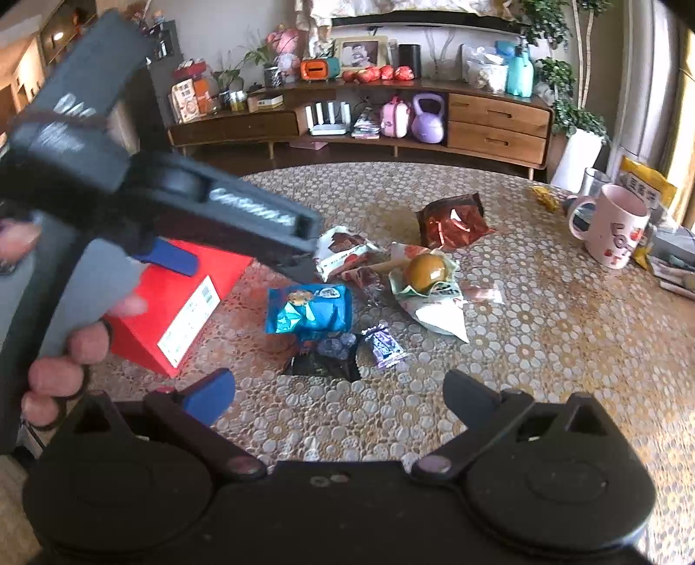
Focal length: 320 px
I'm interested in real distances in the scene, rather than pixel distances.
Going straight from pixel x=219, y=536 to pixel x=226, y=395 covers 8 centimeters.
Of the two, pixel x=76, y=221 and pixel x=255, y=319, the one nearest the camera is pixel x=76, y=221.
From the lens, pixel x=281, y=117 is about 167 centimeters away.
Seen from the camera, pixel x=219, y=536 lies at a depth of 4 centimeters.
From pixel x=448, y=44 to pixel x=281, y=117 it is 106 centimeters.
The distance from the camera to pixel x=454, y=81 is 141 centimeters.
The straight-line distance between pixel x=255, y=319 and pixel x=76, y=221 is 25 centimeters.
